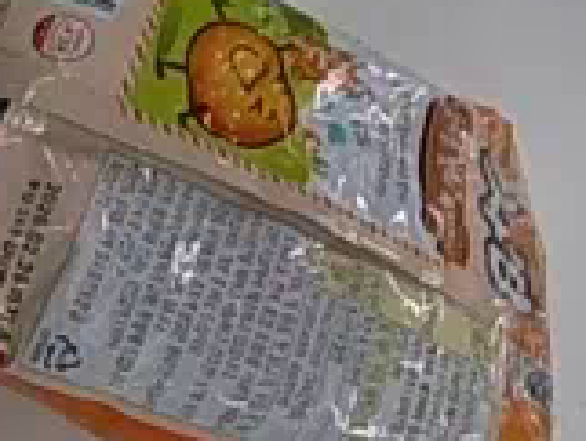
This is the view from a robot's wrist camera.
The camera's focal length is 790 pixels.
**Camera distance of the orange bag near x=252, y=304? Report lengths in centimeters.**
18.5 cm

**Find out if pixel x=194, y=362 is farther than 7 cm from the camera
Answer yes or no.**
yes

**Estimate the camera's range to pixel x=551, y=133. Report lengths in centimeters.**
37.9 cm

**What is the distance between the camera and pixel x=263, y=311? Report lengths in centimeters.**
18.6 cm

